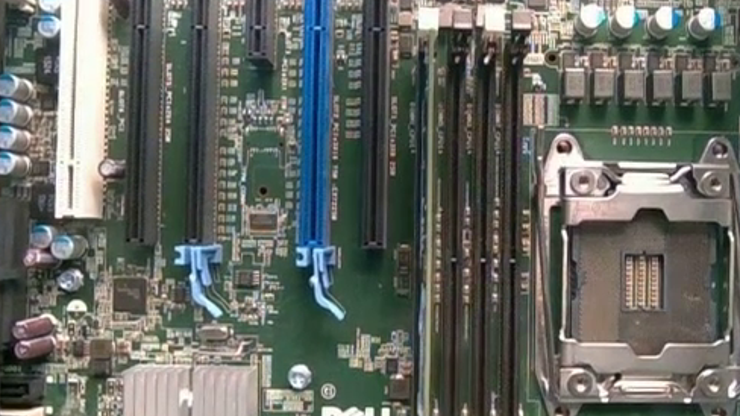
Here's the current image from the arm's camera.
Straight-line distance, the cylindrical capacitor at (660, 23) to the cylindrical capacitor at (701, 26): 15 millimeters.
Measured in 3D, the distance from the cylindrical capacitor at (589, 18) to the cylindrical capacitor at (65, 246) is 199 millimeters.
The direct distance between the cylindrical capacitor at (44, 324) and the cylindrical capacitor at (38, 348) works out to 9 millimeters.
